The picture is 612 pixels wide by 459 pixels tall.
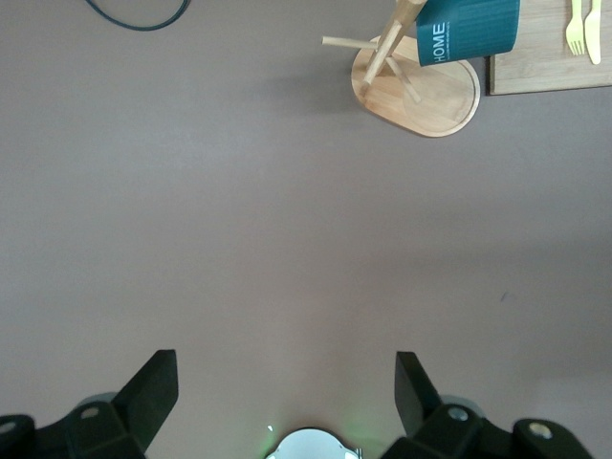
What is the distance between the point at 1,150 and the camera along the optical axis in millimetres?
656

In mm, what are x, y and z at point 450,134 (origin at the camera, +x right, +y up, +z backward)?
(243, 170, -633)

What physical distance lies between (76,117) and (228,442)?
2.246ft

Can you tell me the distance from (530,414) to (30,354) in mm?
994

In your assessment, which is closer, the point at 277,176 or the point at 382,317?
the point at 277,176

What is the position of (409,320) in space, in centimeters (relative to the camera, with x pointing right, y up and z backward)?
(18.9, -16.4, -69.5)

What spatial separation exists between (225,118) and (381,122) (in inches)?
10.54

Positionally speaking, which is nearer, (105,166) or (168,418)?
(105,166)

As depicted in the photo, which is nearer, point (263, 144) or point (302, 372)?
point (263, 144)

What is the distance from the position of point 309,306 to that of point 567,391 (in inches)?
20.86

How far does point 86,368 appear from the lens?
72.9cm

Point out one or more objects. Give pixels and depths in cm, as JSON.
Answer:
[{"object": "rack", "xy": [435, 96], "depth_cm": 61.3}, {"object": "cup", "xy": [468, 29], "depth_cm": 36.8}]

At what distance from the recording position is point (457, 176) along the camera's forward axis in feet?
2.12

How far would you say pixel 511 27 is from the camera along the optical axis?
14.11 inches

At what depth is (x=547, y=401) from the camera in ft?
2.36

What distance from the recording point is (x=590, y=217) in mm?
652

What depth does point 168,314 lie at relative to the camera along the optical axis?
0.70 meters

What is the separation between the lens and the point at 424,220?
66.1cm
